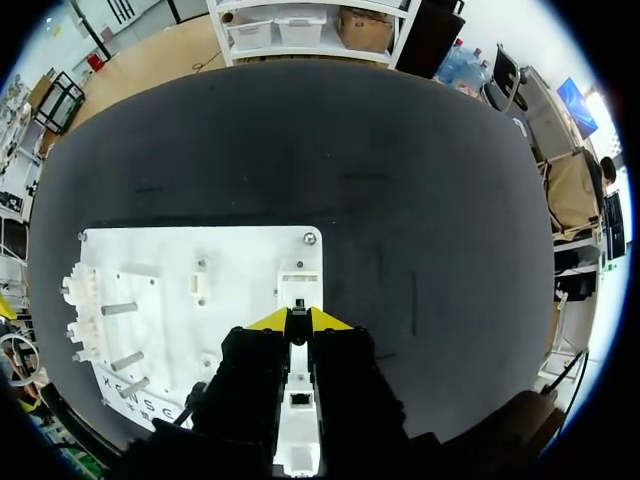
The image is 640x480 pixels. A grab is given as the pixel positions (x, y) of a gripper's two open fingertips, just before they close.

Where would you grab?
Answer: [[185, 281], [218, 286]]

